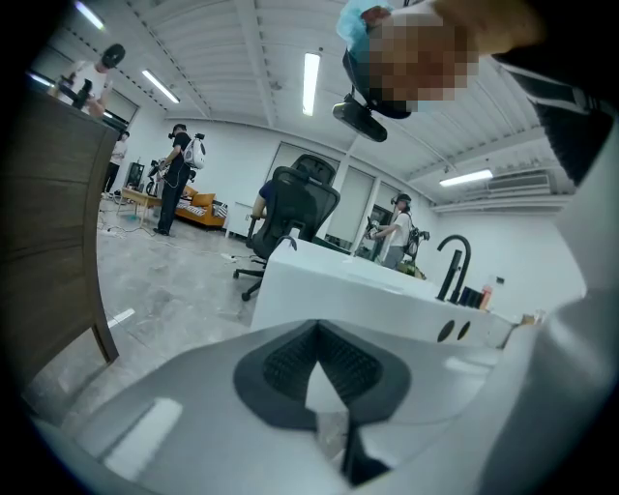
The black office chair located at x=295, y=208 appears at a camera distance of 0.99 m.
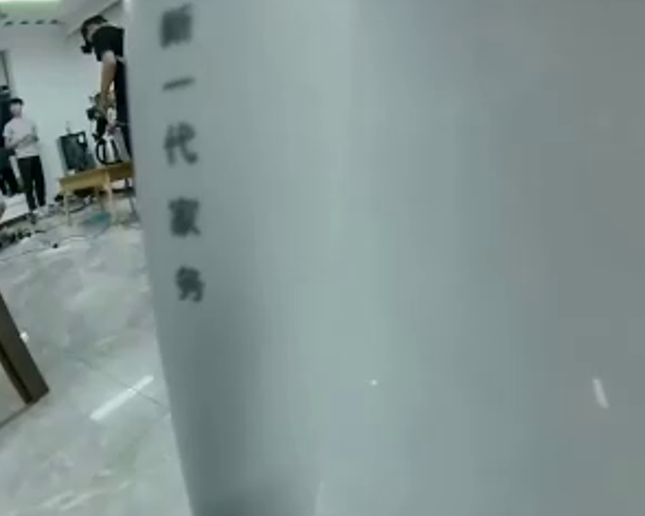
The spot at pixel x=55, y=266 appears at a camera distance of 1.42 m.
